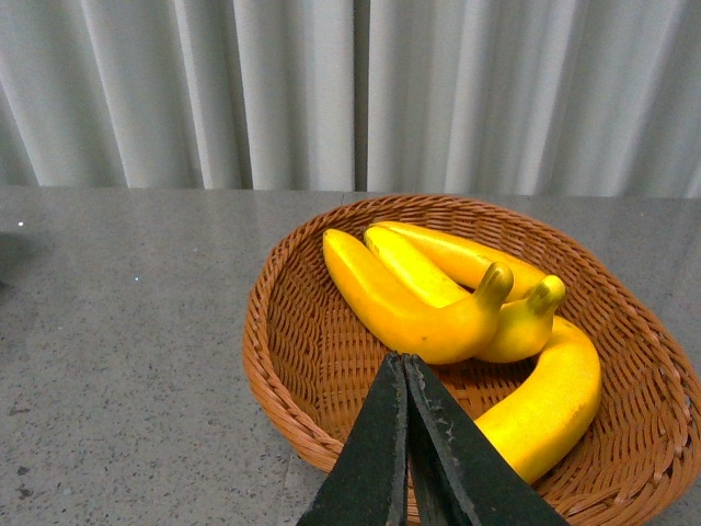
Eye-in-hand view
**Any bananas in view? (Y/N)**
Y

